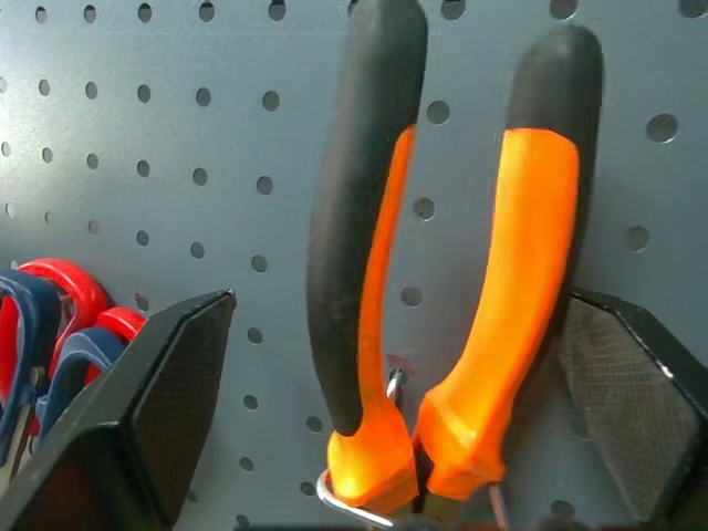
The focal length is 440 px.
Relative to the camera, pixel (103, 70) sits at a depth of 15.0 cm.
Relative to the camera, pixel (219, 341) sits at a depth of 9.2 cm.
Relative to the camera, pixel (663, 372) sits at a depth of 6.5 cm.
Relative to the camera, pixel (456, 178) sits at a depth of 11.2 cm.
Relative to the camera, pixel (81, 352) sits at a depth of 14.5 cm.
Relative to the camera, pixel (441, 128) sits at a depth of 11.2 cm.
